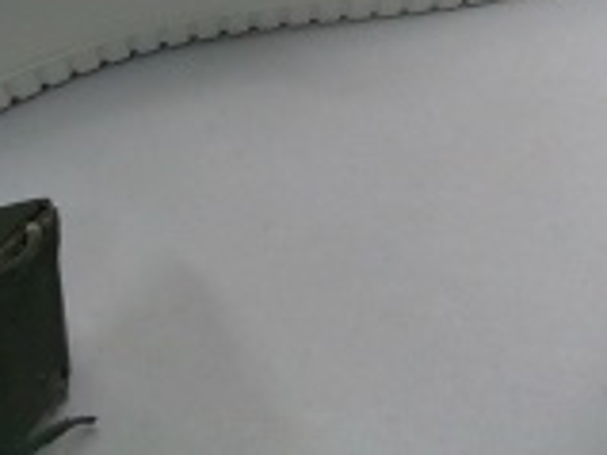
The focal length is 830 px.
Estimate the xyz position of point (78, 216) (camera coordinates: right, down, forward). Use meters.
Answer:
(-0.032, -0.002, 0.119)

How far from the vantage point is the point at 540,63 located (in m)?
0.133

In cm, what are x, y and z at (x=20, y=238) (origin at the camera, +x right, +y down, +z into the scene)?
(-2.8, 0.1, 8.2)

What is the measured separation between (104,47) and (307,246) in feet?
0.147

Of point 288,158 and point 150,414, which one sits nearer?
point 150,414

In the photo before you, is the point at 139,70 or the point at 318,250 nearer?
the point at 318,250

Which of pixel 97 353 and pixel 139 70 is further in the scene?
pixel 139 70

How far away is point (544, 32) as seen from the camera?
137 millimetres

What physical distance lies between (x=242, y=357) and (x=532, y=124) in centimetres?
5.7

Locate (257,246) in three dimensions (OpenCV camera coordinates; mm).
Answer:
(-6, 3, 115)

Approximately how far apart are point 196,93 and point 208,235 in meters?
0.028

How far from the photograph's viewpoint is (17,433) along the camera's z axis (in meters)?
0.079

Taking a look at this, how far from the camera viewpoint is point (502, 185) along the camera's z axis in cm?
11.9

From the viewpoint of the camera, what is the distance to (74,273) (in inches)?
4.48

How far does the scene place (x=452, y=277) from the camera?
11.1 centimetres

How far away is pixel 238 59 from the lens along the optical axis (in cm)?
13.6

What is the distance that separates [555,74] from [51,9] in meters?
0.078

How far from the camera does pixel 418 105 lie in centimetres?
12.9

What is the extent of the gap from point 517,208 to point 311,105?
0.117 ft

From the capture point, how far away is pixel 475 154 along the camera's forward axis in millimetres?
123
